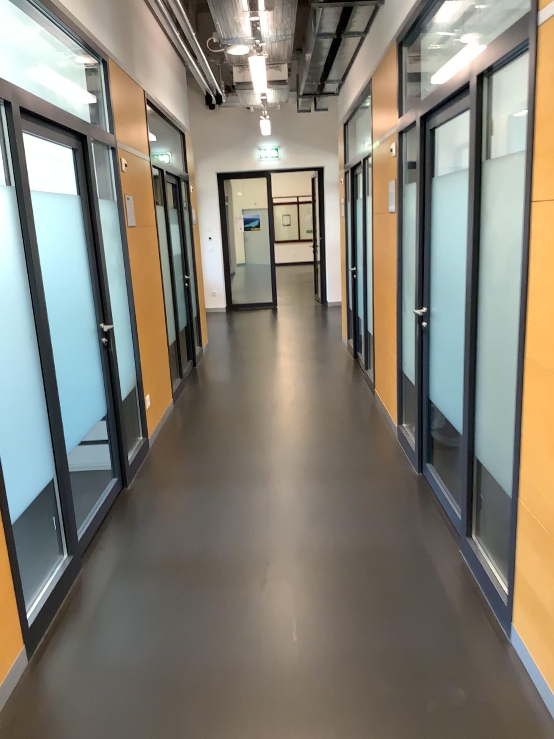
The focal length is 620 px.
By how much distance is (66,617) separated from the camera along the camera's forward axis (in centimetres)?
254

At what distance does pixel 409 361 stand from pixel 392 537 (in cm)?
118

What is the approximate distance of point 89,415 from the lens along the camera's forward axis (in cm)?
323

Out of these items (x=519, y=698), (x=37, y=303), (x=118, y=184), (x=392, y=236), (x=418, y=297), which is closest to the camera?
(x=519, y=698)

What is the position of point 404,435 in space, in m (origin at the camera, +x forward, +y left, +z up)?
(4.14, -0.86, -0.50)

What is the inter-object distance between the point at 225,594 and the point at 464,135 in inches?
85.4

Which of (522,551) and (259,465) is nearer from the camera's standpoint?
(522,551)

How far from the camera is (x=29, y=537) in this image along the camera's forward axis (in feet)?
7.72

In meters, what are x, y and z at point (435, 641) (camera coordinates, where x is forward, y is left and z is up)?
(2.28, -0.59, -1.03)

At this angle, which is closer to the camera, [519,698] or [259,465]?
[519,698]

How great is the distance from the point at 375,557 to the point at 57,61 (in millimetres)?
3907

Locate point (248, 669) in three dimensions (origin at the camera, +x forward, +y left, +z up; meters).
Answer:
(2.19, 0.10, -1.10)

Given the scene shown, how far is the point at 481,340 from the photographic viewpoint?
8.08 ft

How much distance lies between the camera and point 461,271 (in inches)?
102

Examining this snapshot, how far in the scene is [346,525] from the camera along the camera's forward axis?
3.17 metres

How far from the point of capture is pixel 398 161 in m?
3.98

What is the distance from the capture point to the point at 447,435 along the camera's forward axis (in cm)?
313

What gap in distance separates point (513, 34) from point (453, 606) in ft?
6.86

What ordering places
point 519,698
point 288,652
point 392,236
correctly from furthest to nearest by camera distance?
point 392,236, point 288,652, point 519,698

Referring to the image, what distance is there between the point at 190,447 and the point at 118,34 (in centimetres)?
292

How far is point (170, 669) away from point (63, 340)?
1.69 metres

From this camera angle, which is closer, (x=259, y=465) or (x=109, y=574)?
(x=109, y=574)

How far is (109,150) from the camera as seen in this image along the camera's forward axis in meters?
3.90
